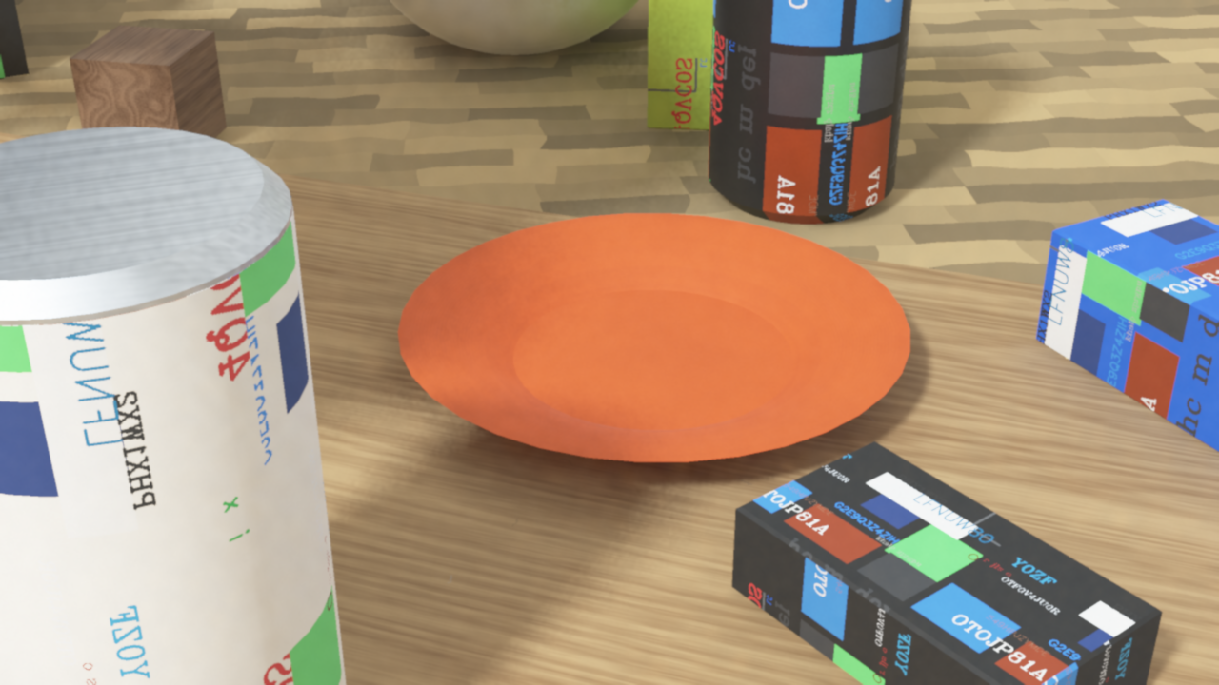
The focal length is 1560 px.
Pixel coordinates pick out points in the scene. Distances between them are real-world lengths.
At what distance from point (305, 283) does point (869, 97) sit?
18.8 cm

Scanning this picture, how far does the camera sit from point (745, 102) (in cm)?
50.4

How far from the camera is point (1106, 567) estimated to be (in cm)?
36.0

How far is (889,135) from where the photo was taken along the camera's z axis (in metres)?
0.51

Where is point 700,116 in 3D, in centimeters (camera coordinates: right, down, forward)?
(3.4, -8.6, 59.1)

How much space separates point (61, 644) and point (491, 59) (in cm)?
45.2

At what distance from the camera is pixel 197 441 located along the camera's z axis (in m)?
0.24

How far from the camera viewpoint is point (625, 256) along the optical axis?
18.77 inches

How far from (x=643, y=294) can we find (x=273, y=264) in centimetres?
23.6

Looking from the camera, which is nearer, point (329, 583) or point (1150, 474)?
point (329, 583)

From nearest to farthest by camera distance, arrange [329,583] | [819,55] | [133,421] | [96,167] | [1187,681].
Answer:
[133,421]
[96,167]
[329,583]
[1187,681]
[819,55]

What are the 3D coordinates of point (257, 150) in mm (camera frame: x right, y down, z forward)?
(-130, -71, 577)

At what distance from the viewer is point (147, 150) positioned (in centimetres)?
26.0

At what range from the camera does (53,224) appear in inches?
9.28

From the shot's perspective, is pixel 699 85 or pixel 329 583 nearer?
pixel 329 583

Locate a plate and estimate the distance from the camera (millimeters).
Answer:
(654,337), 445 millimeters

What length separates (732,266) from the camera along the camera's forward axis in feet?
1.54

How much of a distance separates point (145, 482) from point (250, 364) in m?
0.02
